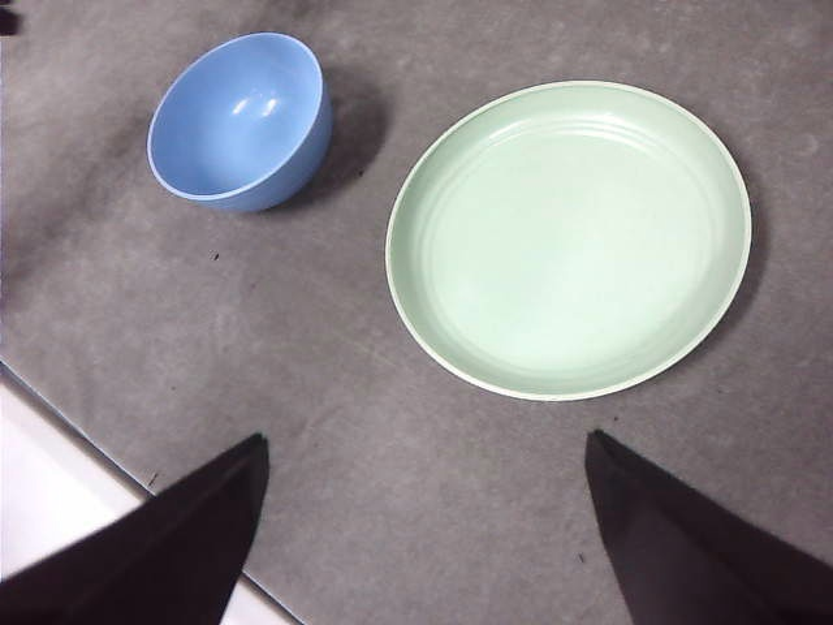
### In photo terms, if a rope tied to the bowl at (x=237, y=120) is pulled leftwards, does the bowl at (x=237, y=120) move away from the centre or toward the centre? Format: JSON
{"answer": "away from the centre"}

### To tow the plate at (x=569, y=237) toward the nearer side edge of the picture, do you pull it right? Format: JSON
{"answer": "yes"}

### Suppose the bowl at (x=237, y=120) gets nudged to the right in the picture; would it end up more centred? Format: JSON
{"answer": "yes"}

